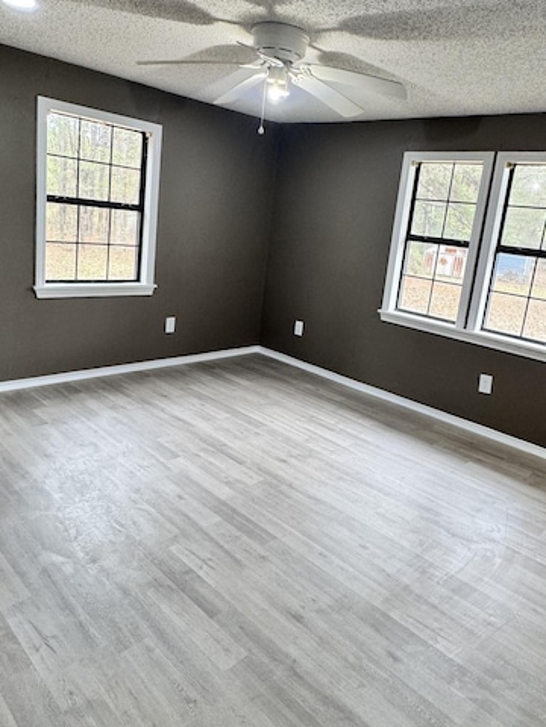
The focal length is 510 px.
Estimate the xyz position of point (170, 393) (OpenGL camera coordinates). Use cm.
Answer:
(-83, -22, -431)

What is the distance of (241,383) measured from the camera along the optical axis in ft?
15.4

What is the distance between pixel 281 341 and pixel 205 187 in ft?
5.86

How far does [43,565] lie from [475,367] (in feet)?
10.6

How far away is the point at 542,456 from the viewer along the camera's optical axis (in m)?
3.73

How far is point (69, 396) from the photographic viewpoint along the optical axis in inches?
159

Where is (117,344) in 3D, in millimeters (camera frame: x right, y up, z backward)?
(-1360, 196, -4593)

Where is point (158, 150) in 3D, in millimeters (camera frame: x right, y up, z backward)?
(-965, 1833, -4276)

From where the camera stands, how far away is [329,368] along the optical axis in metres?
5.10

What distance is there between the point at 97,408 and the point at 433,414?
2.67 metres

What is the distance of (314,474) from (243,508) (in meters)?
0.59

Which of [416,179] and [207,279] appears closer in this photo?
[416,179]

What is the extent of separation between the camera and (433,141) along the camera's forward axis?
13.2 ft

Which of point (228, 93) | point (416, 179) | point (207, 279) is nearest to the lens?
point (228, 93)

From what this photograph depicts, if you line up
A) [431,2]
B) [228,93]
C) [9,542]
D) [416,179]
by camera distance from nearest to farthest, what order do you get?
[431,2], [9,542], [228,93], [416,179]

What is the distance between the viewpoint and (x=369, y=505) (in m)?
2.90

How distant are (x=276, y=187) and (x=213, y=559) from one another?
402 cm

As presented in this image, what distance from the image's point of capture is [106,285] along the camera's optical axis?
14.2ft

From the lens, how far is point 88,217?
4128mm

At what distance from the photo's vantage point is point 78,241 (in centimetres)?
414

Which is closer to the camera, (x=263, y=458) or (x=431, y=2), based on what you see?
(x=431, y=2)

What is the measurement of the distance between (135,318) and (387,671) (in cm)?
353

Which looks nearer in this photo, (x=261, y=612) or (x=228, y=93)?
(x=261, y=612)
